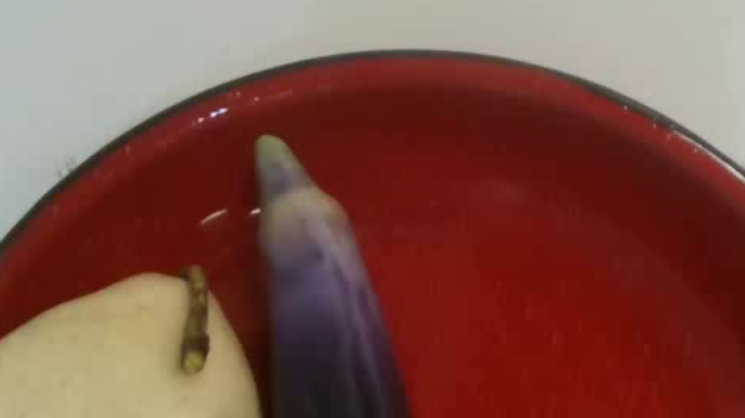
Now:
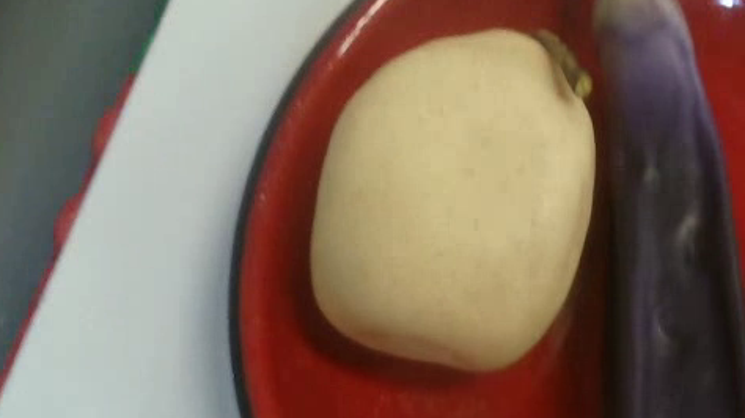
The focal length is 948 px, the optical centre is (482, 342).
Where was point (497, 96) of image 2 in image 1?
[90, 389]
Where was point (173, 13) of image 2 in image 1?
out of view
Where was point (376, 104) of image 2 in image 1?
out of view
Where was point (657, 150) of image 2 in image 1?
[316, 399]
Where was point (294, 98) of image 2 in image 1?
out of view
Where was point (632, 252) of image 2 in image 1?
out of view
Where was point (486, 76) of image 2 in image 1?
[80, 364]
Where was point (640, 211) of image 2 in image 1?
out of view
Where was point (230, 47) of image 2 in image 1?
out of view
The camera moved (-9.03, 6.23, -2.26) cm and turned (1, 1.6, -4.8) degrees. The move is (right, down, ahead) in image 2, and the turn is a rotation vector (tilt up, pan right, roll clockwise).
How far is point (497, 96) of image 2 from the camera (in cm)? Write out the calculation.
In image 1: (90, 389)
Lens distortion: small
With the camera's turn undone = (90, 389) rotated by (-1, -1.6, 4.8) degrees = (55, 372)
Parallax in x = 55 − 497 = -442 px
Pixels from centre = 55 − 482 = -427 px
Depth = (focal length × move right − pixels from centre × move ahead) / parallax = (948 × (-9.03) − (-427) × (-2.26)) / (-442) = (-8560.44 − 965.02) / (-442) = -9525.46 / (-442) = 21.6 cm
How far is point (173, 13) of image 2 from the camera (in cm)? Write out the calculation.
In image 1: out of view, so can't triangulate
Estimated depth ≈ 28.8 cm
